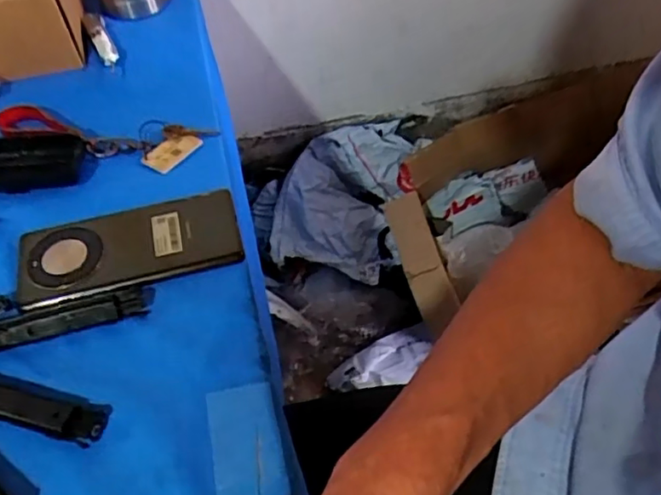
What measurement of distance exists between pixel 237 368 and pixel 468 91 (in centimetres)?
81.5

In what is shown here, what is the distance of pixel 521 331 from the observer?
1.042 ft

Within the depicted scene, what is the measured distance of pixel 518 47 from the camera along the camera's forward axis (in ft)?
3.310

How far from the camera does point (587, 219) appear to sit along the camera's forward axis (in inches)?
13.32

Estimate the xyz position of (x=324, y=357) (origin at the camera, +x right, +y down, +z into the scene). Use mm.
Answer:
(-11, 200, 1061)

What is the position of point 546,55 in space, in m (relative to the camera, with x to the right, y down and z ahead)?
(0.387, -0.344, 1.042)

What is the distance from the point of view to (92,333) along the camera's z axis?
0.406 meters

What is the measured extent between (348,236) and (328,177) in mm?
111

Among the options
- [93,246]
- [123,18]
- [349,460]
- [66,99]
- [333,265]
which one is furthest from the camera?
[333,265]

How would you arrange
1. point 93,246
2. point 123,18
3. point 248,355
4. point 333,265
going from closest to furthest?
point 248,355 < point 93,246 < point 123,18 < point 333,265

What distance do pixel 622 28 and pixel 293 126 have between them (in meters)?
0.634

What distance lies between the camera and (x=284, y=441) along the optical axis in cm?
36.2

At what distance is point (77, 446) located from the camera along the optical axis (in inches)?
14.08

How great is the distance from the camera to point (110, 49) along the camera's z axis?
59.2 cm

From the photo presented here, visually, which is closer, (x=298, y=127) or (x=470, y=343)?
(x=470, y=343)

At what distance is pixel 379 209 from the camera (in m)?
1.089

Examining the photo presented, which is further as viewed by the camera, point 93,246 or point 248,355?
point 93,246

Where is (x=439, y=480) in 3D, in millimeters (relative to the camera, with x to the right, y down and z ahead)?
(52, 112, 278)

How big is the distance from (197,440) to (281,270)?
0.672 meters

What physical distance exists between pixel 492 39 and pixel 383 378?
605mm

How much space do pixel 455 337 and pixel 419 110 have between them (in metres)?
0.792

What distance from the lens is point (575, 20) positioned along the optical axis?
1028 mm

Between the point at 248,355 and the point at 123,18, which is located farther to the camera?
the point at 123,18
